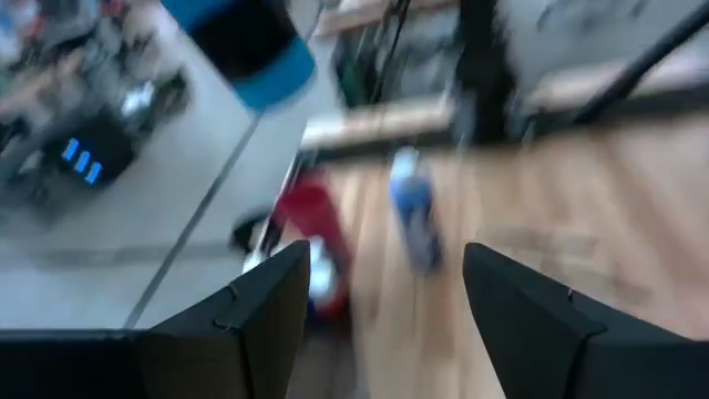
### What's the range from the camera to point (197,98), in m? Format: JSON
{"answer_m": 4.037}

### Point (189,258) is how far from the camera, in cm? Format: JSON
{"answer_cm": 200.7}

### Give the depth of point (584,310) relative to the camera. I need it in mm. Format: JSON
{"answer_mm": 66}

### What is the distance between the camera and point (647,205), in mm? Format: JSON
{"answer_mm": 455}

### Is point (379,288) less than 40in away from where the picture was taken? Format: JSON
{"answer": true}

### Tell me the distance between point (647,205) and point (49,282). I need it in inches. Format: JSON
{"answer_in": 116.3}

